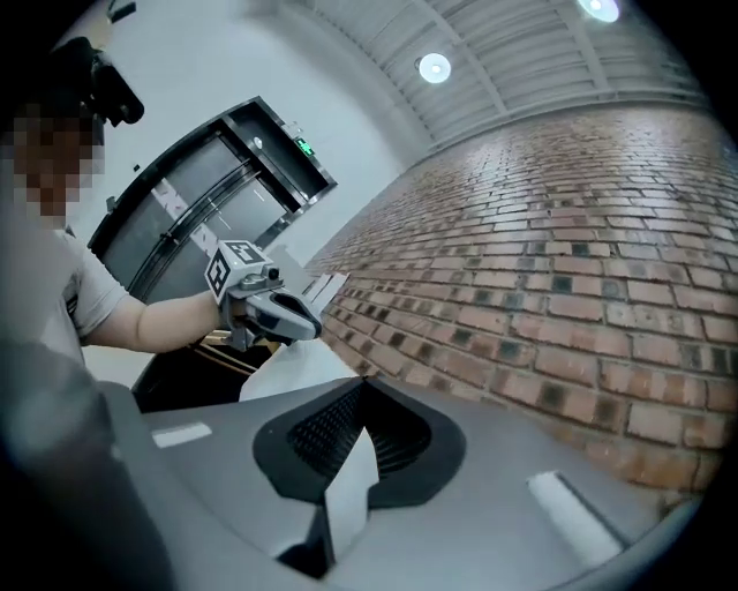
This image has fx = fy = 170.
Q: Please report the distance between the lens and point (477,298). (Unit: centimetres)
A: 38.9 cm
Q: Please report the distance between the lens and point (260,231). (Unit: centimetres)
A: 210.0 cm
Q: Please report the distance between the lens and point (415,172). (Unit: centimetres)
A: 228.5 cm
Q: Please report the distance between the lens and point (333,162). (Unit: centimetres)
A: 238.3 cm
